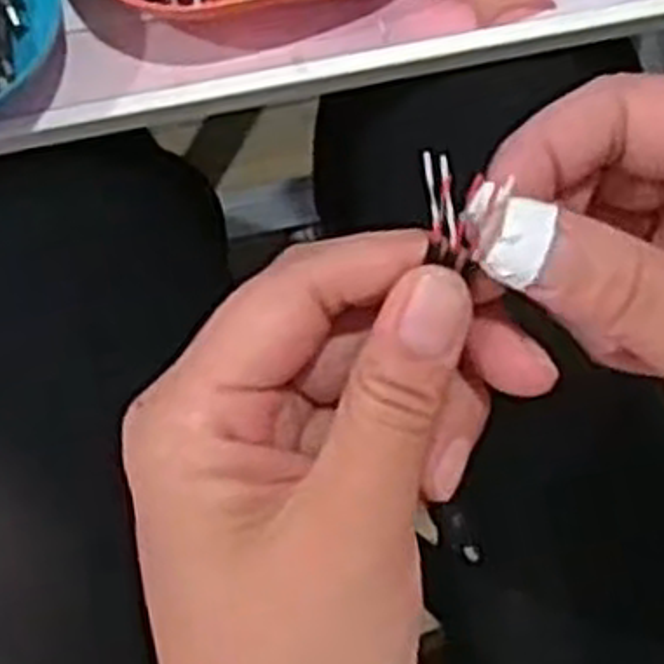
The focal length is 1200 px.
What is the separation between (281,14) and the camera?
39.9 cm

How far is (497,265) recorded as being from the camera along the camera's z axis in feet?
0.792

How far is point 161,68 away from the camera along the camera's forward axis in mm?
404

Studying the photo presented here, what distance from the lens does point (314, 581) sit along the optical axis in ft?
0.804

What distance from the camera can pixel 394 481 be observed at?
0.250 m

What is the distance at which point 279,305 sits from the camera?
0.814 feet

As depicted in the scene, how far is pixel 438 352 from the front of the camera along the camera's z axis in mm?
250

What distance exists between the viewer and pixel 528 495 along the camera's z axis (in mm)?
448

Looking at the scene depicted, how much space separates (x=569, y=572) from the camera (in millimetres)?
442
